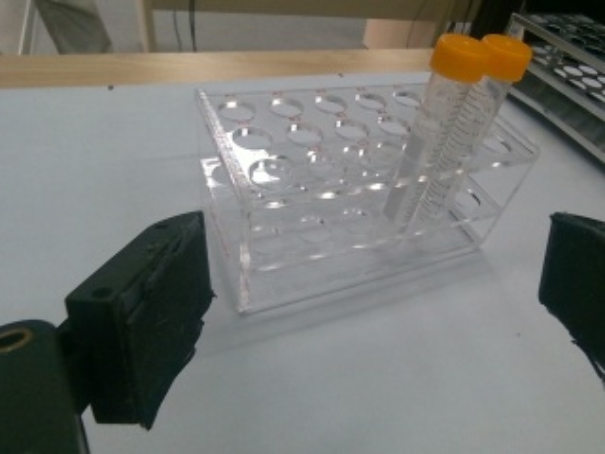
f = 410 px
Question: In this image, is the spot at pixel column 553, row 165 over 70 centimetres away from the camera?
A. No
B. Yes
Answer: A

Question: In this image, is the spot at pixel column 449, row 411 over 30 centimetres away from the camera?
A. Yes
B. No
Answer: B

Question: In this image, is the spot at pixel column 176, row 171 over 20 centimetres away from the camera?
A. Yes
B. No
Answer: A

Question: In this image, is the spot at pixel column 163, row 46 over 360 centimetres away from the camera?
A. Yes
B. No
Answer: B

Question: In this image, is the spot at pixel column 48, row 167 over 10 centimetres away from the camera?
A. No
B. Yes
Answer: B

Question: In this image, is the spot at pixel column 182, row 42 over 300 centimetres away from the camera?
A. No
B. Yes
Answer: A

